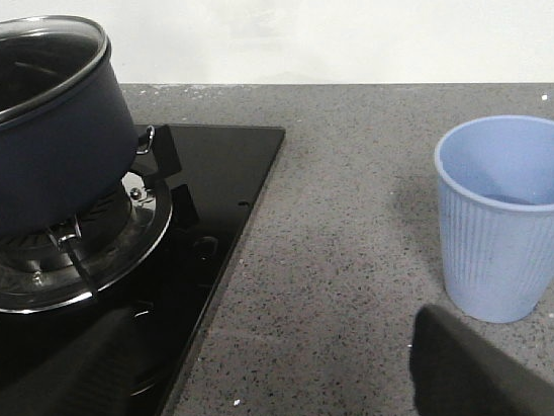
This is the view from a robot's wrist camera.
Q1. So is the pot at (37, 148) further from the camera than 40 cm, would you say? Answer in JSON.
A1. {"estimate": false}

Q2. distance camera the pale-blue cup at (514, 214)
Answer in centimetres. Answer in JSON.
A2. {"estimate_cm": 22.9}

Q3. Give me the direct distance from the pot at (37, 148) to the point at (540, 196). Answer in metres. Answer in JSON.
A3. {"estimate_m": 0.293}

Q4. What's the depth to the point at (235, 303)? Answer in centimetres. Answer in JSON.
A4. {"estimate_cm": 34.7}

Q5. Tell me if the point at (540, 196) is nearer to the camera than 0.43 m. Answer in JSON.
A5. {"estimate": true}

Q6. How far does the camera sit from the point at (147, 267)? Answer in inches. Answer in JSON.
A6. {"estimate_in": 14.8}

